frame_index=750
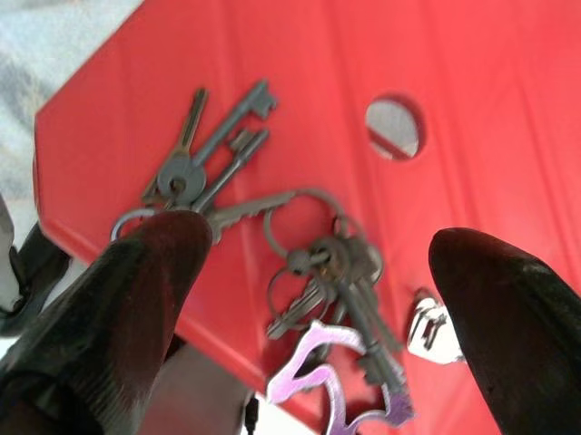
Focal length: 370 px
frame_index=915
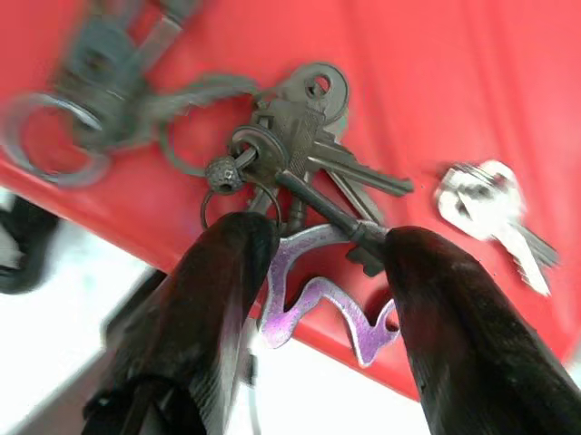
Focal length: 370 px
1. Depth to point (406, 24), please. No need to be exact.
About 12 centimetres.
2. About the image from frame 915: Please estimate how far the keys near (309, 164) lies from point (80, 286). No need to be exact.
My estimate is 55 centimetres.
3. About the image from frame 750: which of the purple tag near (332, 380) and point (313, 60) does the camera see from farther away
Point (313, 60) is the farther one.
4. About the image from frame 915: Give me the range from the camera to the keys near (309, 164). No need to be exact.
Somewhere near 10 centimetres.
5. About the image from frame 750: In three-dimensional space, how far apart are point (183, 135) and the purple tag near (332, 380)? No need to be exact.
They're about 11 centimetres apart.
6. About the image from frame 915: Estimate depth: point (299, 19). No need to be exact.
About 11 centimetres from the camera.
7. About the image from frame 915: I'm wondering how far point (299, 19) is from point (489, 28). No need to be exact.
It's about 7 centimetres.
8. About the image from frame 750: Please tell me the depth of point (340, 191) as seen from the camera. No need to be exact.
Close to 15 centimetres.
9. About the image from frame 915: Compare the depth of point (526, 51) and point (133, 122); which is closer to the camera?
Point (133, 122), it seems.
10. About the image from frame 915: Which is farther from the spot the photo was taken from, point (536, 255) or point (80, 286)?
Point (80, 286) is the farther one.
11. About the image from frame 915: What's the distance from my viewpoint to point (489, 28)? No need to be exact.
Roughly 12 centimetres.
